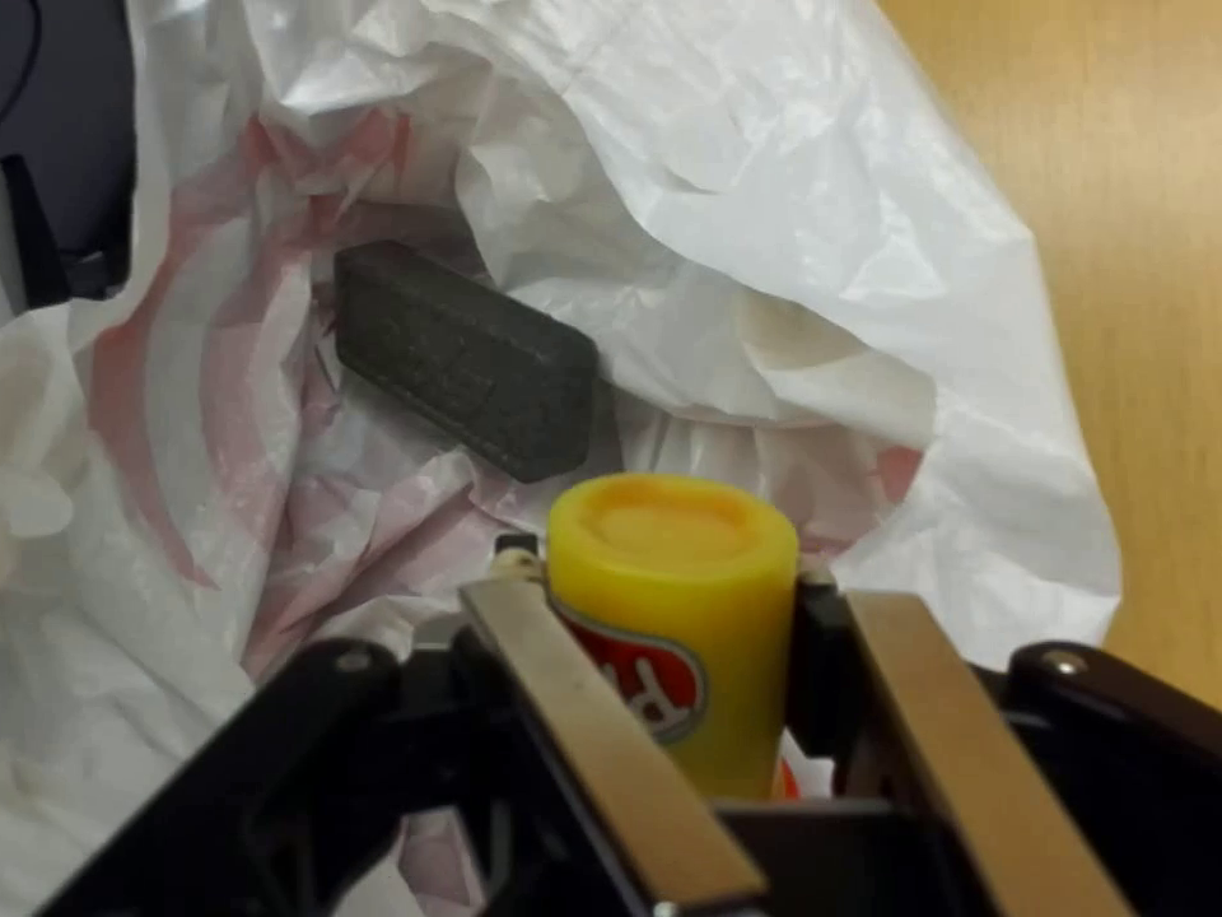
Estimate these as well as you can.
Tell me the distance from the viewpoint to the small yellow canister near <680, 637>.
13 cm
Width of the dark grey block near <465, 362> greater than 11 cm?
no
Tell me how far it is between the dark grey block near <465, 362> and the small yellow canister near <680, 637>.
21 cm
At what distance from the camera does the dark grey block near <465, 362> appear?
33 cm
